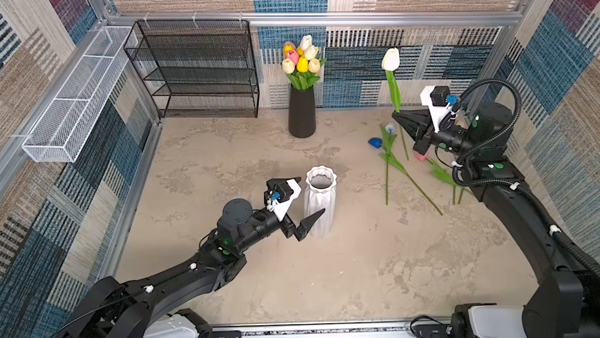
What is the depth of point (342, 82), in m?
1.199
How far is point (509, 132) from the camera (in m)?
0.578
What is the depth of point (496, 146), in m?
0.605
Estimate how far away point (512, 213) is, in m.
0.530
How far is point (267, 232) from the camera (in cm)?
69.3
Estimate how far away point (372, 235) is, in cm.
92.7
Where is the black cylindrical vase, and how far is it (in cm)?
(302, 104), 108.0 cm
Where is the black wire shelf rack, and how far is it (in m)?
(221, 79), 1.172 m
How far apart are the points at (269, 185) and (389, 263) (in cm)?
40.4
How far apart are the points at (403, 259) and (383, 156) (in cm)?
33.7
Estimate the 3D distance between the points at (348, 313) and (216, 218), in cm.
42.8
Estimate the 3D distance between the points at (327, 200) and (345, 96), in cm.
57.9
